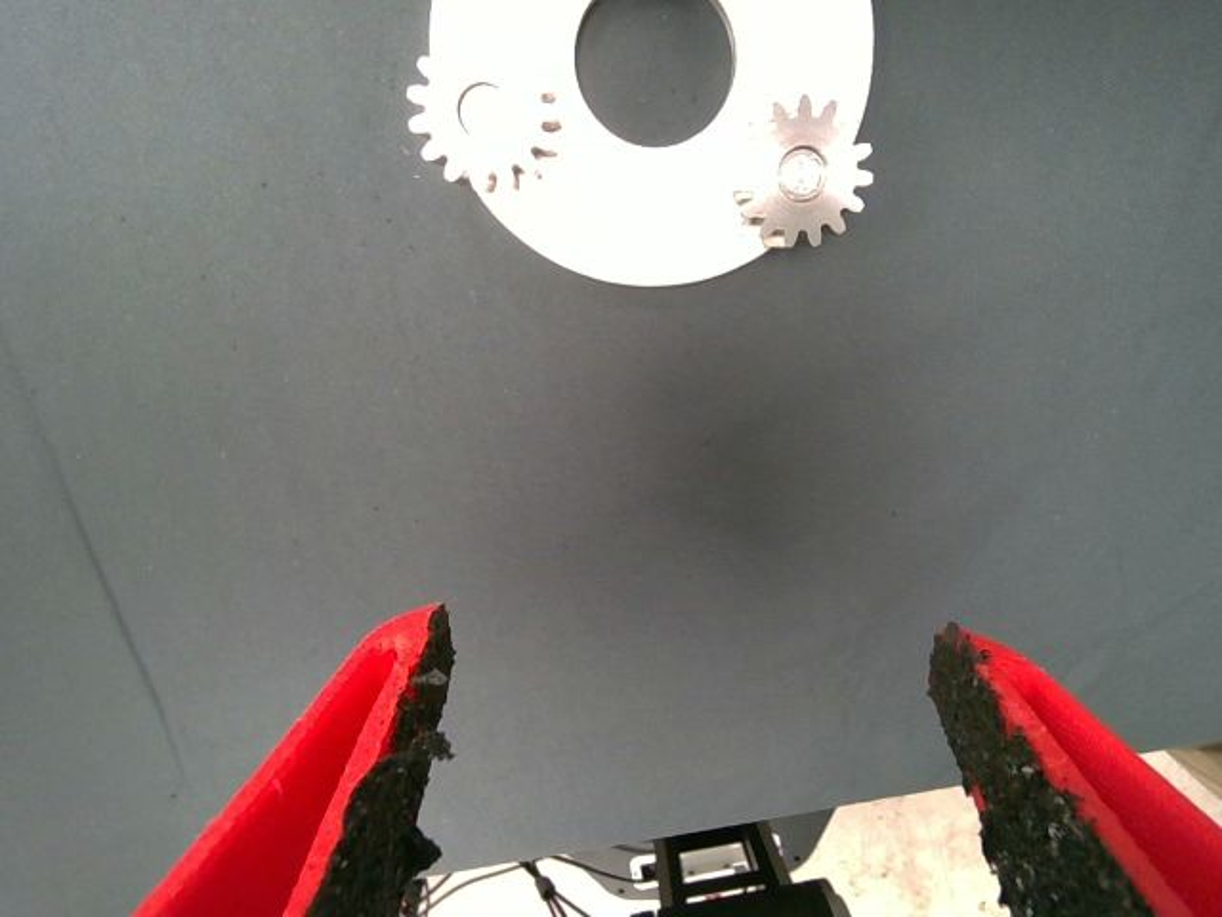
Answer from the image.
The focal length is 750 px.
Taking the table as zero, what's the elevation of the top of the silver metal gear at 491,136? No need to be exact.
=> Its top is 1 inch up.
